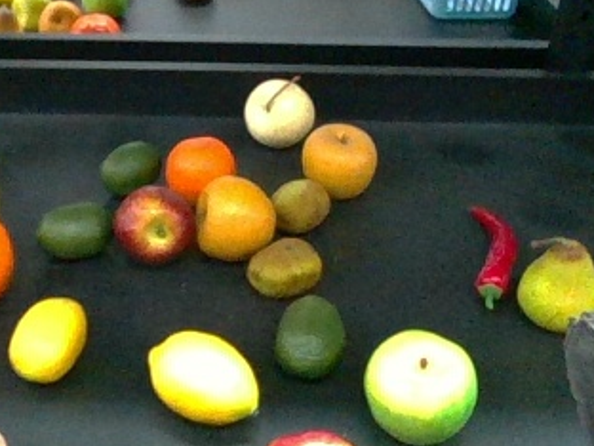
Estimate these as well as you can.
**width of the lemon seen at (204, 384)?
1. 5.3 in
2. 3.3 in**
2. 3.3 in

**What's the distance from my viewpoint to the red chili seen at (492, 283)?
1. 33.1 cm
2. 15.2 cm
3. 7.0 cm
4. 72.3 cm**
4. 72.3 cm

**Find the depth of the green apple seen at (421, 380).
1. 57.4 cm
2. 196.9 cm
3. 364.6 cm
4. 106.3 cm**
1. 57.4 cm

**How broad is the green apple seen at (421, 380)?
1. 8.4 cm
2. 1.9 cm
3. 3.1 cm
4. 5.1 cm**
1. 8.4 cm

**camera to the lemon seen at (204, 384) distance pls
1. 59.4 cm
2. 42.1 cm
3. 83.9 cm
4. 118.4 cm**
1. 59.4 cm

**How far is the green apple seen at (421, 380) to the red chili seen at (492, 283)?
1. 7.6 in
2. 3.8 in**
1. 7.6 in

